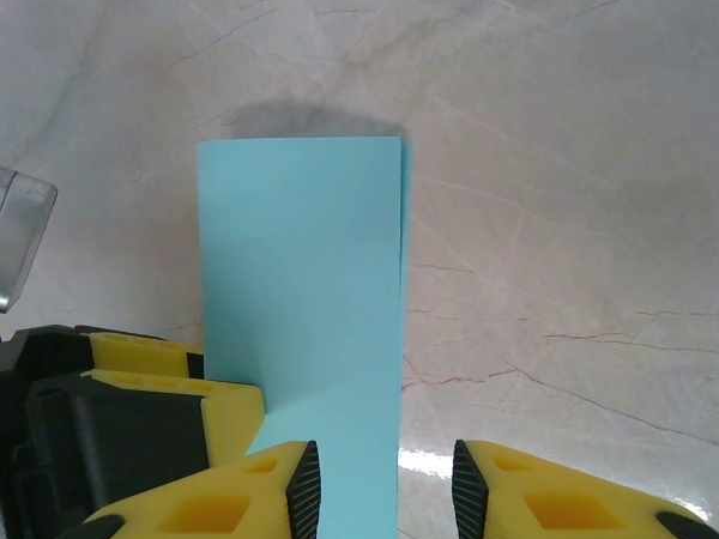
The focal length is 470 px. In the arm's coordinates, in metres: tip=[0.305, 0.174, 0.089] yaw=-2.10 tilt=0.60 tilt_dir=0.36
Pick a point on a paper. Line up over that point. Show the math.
Paper: pixel (304, 216)
Going straight down, the gripper lands at: (492, 367)
Gap right in the picture: about -0.072 m
Gap up in the picture: about 0.054 m
Picture right, in the arm's axes = (cos(yaw), sin(yaw)) = (cos(-2.10), sin(-2.10)) = (-0.505, -0.863)
Picture up, in the arm's axes = (-sin(yaw), cos(yaw)) = (0.863, -0.505)
Move = gap right * picture right + gap up * picture up = -0.072 * (-0.505, -0.863) + 0.054 * (0.863, -0.505) = (0.083, 0.035) m
Target = tip + move = (0.305, 0.174) + (0.083, 0.035) = (0.388, 0.209) m
Length of the move = sqrt(0.083^2 + 0.035^2) = 0.090 m
Lined up to begin with (within 0.02 m)? 0.090 >= 0.02, so no
